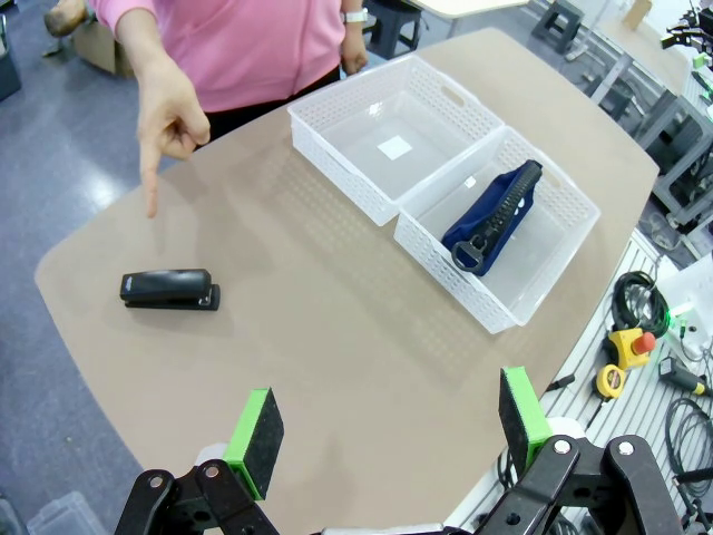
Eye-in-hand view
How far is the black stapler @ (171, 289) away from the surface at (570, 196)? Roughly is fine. 0.60 meters
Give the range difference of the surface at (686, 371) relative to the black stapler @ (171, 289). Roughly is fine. 0.26 meters
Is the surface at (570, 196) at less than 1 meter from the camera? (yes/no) yes
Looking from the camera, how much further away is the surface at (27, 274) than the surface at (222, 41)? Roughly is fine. 0.71 meters
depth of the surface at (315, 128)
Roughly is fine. 0.60 meters
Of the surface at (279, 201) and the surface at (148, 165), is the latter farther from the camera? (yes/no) no
